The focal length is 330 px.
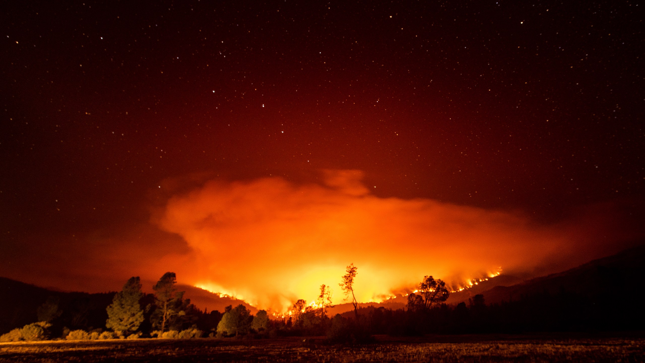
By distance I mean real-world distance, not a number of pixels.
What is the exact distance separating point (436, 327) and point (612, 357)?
5502 cm

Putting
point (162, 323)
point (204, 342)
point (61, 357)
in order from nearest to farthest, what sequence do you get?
point (61, 357) → point (204, 342) → point (162, 323)

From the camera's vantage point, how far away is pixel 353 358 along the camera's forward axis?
24.6 m

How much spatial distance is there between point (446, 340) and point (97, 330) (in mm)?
57058

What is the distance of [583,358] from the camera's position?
69.9 ft

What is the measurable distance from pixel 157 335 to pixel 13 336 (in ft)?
68.4

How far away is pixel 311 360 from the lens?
79.1 ft

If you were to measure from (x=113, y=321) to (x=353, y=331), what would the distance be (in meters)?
41.6

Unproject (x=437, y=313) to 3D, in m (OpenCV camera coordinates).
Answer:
(27.87, 32.02, 79.44)

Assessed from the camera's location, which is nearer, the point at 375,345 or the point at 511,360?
the point at 511,360

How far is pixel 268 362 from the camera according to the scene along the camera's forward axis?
76.3 ft

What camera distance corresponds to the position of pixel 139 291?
60.4 meters

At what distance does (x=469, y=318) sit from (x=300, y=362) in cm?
6750

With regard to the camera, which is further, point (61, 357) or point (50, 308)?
point (50, 308)

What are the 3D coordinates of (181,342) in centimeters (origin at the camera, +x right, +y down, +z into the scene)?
(-1998, 2280, 4647)

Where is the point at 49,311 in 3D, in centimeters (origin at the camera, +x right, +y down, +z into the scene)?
(-5620, 2671, 6756)

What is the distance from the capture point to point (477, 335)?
59.3 meters

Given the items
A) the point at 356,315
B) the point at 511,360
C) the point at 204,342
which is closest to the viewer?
the point at 511,360

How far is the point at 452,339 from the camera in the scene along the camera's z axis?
153ft

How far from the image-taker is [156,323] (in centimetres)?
6066

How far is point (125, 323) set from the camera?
57.0 m

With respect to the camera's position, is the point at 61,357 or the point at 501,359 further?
the point at 61,357

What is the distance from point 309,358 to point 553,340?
101 ft
